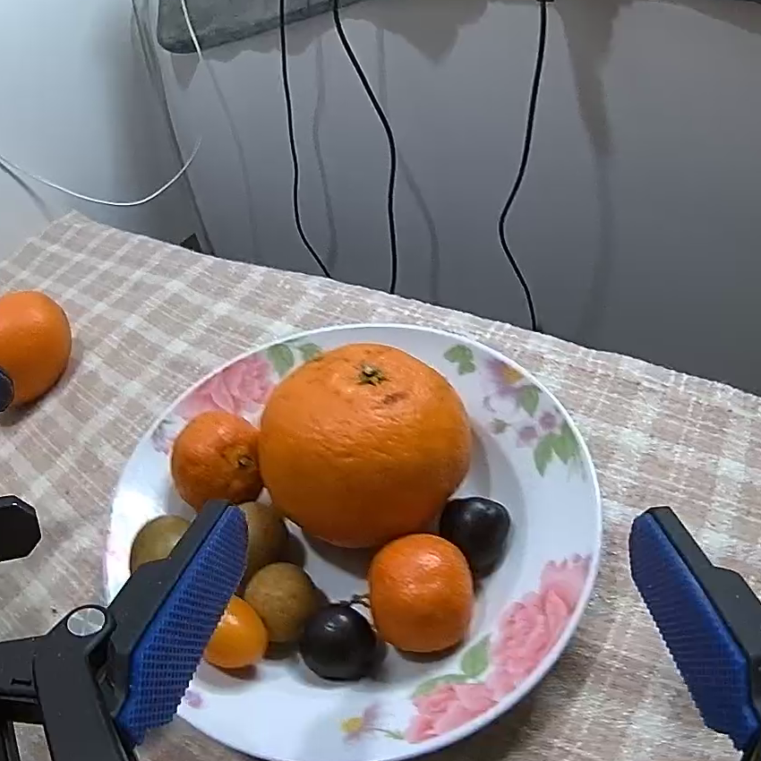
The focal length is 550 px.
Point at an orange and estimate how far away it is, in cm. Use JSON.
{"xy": [363, 429], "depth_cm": 16.7}
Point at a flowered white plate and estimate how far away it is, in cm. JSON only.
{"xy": [278, 712], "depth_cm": 13.7}
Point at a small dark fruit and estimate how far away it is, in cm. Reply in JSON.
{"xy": [477, 525], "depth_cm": 17.9}
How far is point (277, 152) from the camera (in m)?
0.525
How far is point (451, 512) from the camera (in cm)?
18.3
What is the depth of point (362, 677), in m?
0.157
